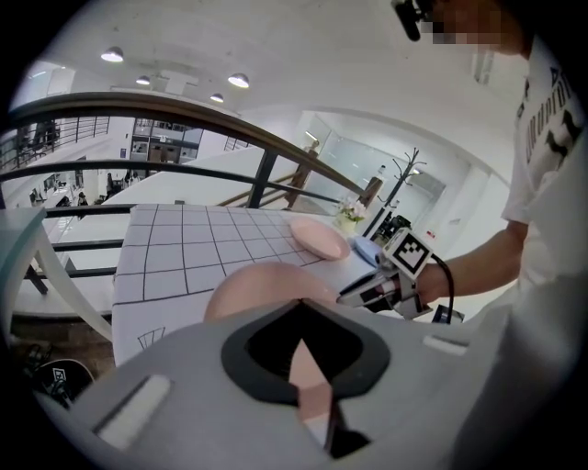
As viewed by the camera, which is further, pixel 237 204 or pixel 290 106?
pixel 290 106

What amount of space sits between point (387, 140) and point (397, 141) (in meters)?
0.265

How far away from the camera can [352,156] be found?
11.640 feet

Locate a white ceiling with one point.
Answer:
[303,56]

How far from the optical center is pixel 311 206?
4021mm

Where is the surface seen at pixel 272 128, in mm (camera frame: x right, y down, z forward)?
(-683, -3028, 3422)

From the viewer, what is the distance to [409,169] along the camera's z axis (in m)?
1.178

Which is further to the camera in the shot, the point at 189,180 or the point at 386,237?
the point at 386,237

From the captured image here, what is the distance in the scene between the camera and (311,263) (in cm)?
37.4

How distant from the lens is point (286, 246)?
15.48 inches

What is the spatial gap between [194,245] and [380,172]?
2017 millimetres

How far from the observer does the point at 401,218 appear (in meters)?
4.424

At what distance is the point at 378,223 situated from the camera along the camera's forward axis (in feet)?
10.546

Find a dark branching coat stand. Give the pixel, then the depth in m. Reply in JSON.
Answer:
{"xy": [406, 175], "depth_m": 1.208}

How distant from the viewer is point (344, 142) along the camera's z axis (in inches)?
143.39

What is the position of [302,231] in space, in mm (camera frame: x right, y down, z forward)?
(26, -4, 519)

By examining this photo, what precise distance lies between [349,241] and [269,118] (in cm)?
467.9

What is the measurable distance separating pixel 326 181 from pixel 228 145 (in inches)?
195.61

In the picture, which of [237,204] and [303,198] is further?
[303,198]
